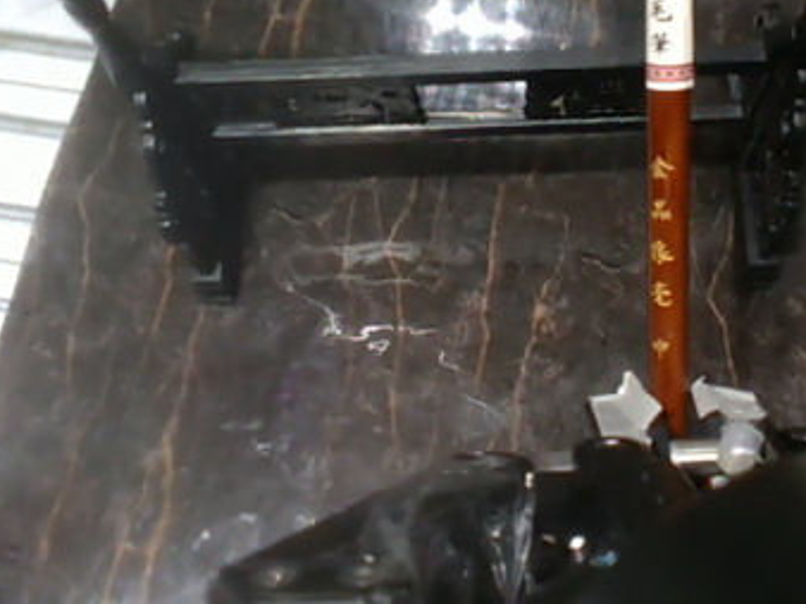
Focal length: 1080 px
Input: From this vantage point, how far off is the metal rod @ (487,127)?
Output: 435 millimeters.
